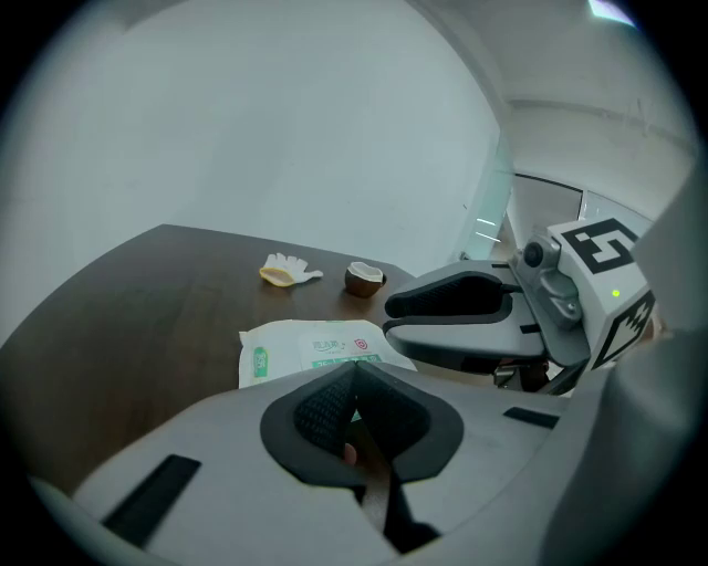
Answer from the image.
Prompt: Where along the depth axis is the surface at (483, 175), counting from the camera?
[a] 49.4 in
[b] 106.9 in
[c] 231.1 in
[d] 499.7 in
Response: a

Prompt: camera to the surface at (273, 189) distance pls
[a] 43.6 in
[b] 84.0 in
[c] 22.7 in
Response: c

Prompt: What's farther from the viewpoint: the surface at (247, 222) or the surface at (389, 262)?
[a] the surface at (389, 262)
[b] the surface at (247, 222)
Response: a

